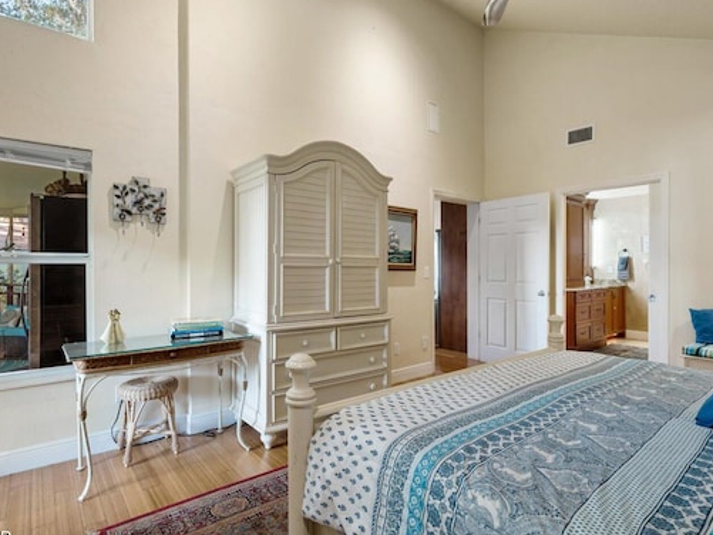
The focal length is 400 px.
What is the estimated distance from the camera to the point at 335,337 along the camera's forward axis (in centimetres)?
300

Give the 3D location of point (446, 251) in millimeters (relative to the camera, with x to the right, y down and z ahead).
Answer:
(1282, -237, 5687)

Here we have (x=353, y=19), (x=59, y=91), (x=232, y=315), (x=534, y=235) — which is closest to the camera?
(x=59, y=91)

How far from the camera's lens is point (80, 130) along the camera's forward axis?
2533 mm

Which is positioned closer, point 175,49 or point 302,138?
point 175,49

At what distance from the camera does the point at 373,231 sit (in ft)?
10.8

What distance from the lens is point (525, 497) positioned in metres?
0.96

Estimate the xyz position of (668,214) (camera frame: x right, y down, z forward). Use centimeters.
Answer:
(298, -51, 381)

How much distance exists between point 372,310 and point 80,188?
7.38 ft

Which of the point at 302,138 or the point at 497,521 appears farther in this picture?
the point at 302,138

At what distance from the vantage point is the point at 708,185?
142 inches

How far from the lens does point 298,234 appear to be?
2.84 meters

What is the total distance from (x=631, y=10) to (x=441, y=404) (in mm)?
4023

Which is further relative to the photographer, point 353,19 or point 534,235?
point 534,235

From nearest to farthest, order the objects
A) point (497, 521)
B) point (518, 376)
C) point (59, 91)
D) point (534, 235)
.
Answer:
point (497, 521) < point (518, 376) < point (59, 91) < point (534, 235)

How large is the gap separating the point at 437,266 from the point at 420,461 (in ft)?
15.8

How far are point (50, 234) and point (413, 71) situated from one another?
12.3 feet

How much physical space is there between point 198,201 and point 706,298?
176 inches

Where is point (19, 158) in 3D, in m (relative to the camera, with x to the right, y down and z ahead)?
(-2.06, -0.67, 2.41)

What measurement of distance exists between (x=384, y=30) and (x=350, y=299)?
9.62 feet

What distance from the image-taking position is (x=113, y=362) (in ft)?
7.37

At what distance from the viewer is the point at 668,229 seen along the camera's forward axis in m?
3.80

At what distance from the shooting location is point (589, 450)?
118 centimetres
